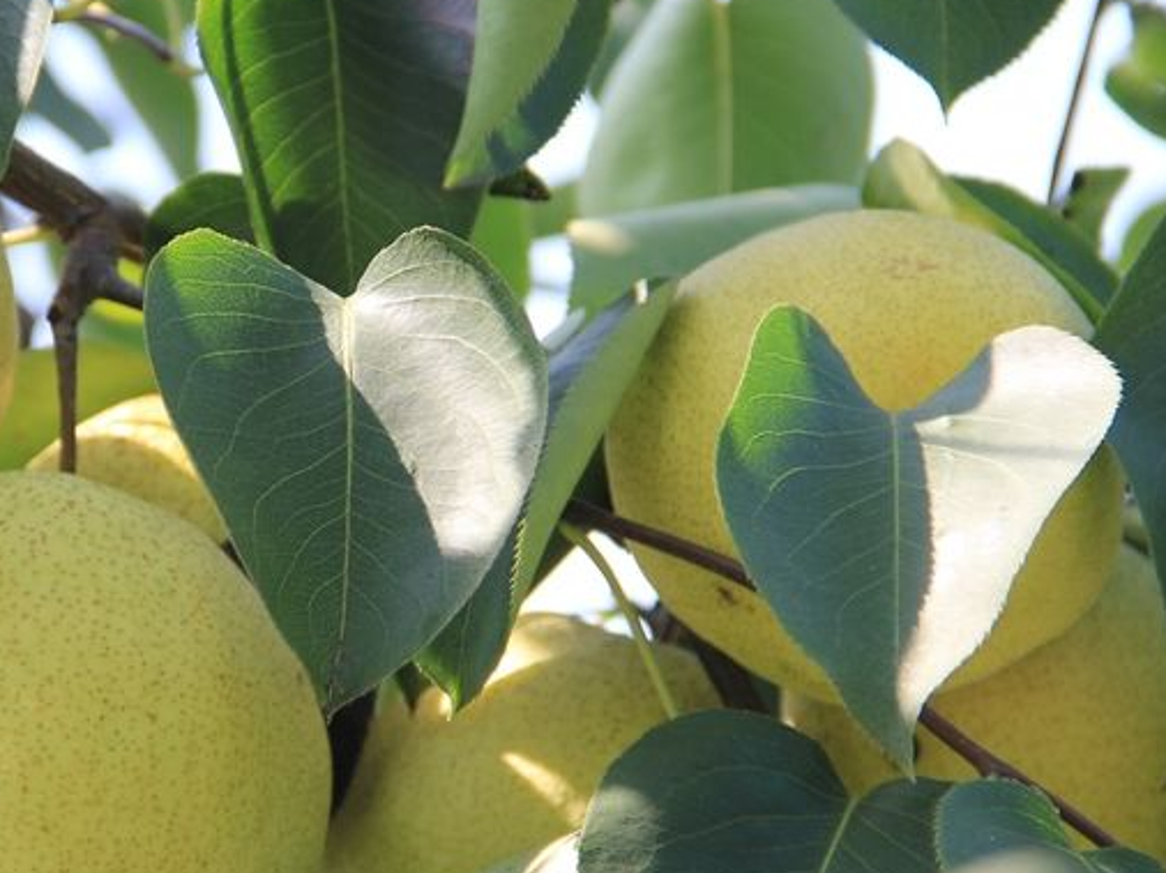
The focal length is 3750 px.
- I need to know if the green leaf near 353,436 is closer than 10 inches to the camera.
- No
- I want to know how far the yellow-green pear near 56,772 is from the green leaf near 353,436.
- 3 inches
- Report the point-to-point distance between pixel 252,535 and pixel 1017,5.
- 6 inches
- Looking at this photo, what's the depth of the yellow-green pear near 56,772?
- 23 inches
